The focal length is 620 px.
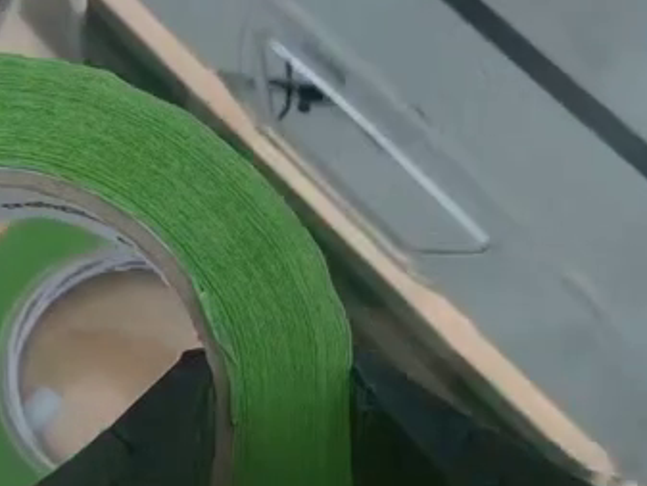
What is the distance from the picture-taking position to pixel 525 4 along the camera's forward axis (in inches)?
54.17

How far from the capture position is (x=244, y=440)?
94 mm

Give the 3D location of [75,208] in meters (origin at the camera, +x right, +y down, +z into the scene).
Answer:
(-0.043, -0.006, 0.102)

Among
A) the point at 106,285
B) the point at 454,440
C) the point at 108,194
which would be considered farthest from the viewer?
the point at 106,285

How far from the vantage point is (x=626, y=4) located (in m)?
1.445

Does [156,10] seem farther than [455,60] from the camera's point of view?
No

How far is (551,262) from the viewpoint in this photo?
1.191m

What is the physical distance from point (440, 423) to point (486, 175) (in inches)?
46.51

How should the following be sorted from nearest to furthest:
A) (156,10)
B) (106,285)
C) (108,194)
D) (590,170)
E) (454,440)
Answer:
(454,440), (108,194), (106,285), (156,10), (590,170)

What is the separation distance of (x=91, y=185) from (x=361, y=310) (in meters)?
0.146

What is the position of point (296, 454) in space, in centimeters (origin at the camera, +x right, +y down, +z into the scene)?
(-0.4, 3.3, 9.5)

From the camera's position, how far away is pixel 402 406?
83 mm

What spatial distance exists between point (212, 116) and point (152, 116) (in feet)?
0.451

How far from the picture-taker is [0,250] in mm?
186

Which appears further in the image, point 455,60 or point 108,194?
point 455,60

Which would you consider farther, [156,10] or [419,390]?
[156,10]

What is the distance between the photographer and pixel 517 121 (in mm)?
1276

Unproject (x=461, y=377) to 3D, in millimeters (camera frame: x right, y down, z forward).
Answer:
(47, 47, 226)

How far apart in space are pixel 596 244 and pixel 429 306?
1094mm

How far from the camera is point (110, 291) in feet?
0.714

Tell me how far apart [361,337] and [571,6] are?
137.7 cm

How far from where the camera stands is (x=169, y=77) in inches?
9.24
